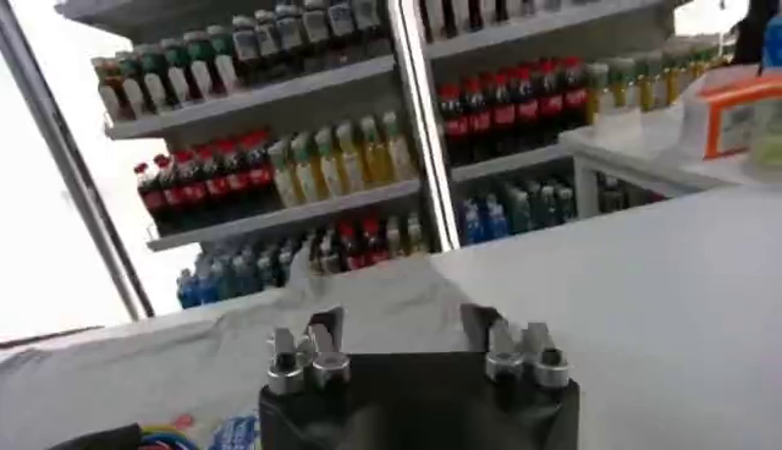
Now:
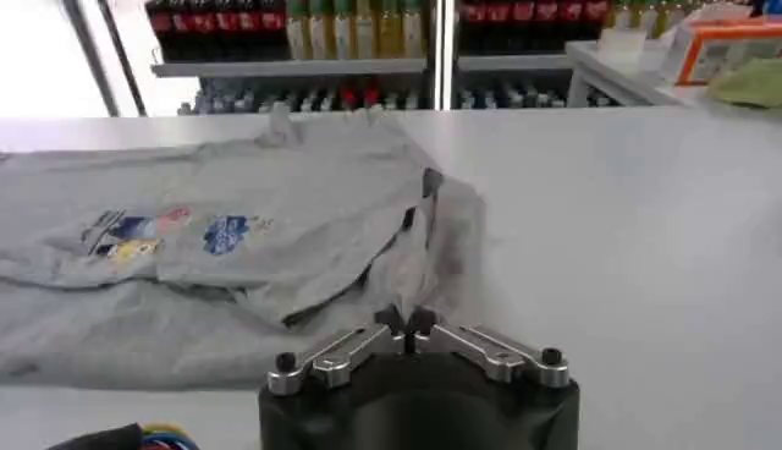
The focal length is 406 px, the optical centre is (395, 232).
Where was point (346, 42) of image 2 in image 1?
[335, 179]
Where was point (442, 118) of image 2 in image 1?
[453, 262]
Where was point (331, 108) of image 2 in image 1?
[332, 245]
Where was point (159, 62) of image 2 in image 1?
[155, 238]
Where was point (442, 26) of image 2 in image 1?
[428, 145]
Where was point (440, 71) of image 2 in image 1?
[436, 187]
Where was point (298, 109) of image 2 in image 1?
[299, 253]
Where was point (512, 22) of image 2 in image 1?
[496, 127]
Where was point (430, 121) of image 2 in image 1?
[439, 271]
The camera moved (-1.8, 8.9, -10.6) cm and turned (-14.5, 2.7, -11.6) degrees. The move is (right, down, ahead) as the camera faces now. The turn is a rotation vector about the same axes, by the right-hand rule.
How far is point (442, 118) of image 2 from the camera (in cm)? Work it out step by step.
In image 1: (453, 262)
Lens distortion: small
Corrected for the turn = (453, 262) rotated by (14.5, -2.7, 11.6) degrees = (437, 168)
Shift in y = 168 - 118 = 50 px
Pixels from centre = 168 - 232 = -64 px
Depth = (focal length · move down - pixels from centre · move ahead) / shift = (406 · 8.9 - (-64) · (-10.6)) / 50 = (3613.4 - 678.4) / 50 = 2935 / 50 = 58.7 cm
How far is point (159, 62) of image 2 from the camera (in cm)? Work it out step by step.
In image 1: (155, 238)
Lens distortion: small
Corrected for the turn = (155, 238) rotated by (14.5, -2.7, 11.6) degrees = (132, 77)
Shift in x = 132 - 159 = -27 px
Pixels from centre = 132 - 395 = -263 px
Depth = (focal length · move right - pixels from centre · move ahead) / shift = (406 · (-1.8) - (-263) · (-10.6)) / (-27) = (-730.8 - 2787.8) / (-27) = -3518.6 / (-27) = 130.3 cm
